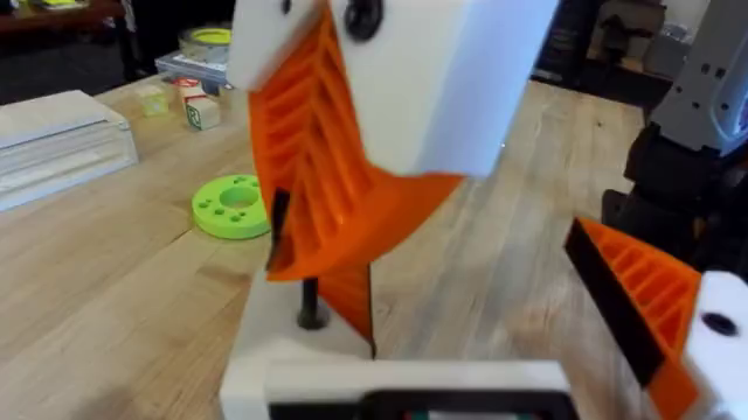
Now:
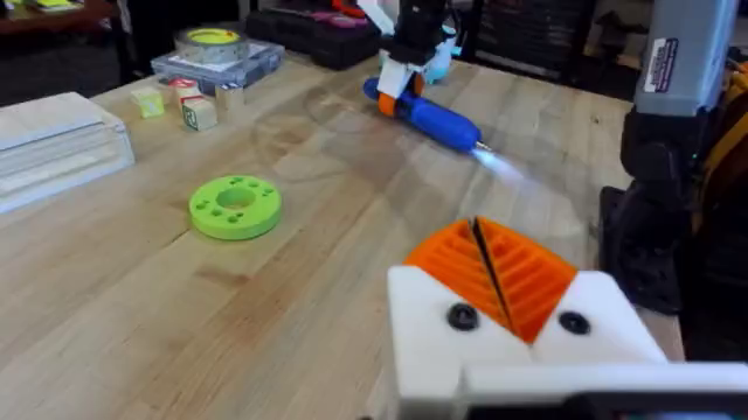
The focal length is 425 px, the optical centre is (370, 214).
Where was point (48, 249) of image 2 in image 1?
[51, 246]
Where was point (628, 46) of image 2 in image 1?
[630, 49]
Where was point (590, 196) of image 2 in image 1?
[592, 199]
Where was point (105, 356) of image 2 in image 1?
[107, 353]
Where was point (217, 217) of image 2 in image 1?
[220, 216]
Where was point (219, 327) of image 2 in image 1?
[220, 325]
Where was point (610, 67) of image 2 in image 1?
[614, 71]
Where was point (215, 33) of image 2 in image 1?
[220, 32]
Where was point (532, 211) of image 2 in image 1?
[534, 214]
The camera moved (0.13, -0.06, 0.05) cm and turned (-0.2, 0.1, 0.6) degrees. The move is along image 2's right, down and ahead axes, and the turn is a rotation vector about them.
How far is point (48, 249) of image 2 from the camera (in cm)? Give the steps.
In image 1: (51, 246)
Lens distortion: small
Without the rotation = (51, 246) rotated by (0.2, -0.1, -0.6) degrees = (50, 248)
Shift in x = 50 - 48 = 2 px, too small to triangulate
Estimated depth ~ 37.4 cm
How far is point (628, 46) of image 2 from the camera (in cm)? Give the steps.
In image 1: (630, 49)
Lens distortion: small
Without the rotation = (630, 49) rotated by (0.2, -0.1, -0.6) degrees = (628, 45)
Shift in y = 45 - 46 = -1 px, too small to triangulate
Estimated depth ~ 180.5 cm
